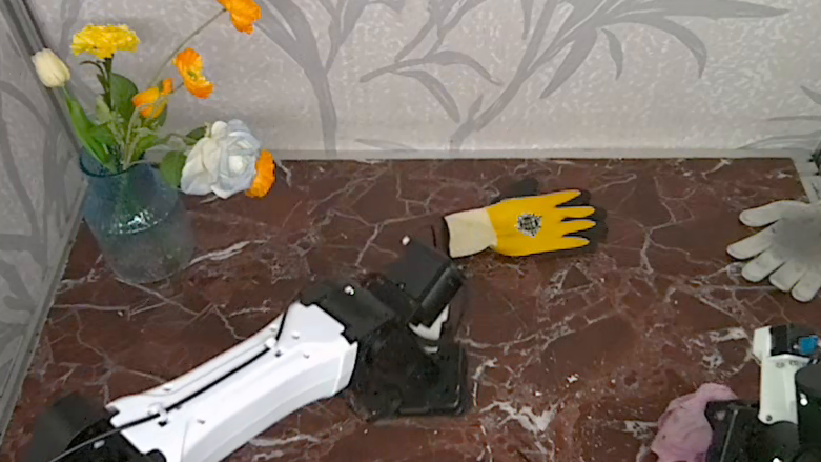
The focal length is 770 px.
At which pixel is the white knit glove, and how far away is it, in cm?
(800, 242), 112.0 cm
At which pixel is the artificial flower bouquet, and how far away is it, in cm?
(219, 158), 83.2 cm
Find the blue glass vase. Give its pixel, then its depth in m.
(145, 240), 1.024 m
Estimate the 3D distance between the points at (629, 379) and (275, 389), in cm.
58.8
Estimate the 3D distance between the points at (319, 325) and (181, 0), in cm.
66.1
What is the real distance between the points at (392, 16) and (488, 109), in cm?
22.8
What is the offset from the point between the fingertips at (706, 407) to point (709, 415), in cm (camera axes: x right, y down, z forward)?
-0.3, 0.4, -1.4
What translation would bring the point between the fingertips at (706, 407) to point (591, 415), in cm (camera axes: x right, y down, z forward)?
-8.7, 4.6, 15.3
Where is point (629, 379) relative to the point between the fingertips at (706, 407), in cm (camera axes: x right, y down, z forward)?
-3.2, 0.8, 18.6
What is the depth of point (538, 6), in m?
1.081
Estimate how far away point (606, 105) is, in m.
1.213
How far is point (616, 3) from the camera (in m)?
1.077
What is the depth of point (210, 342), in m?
1.016
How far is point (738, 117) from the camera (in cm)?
123.2
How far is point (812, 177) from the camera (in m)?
1.251
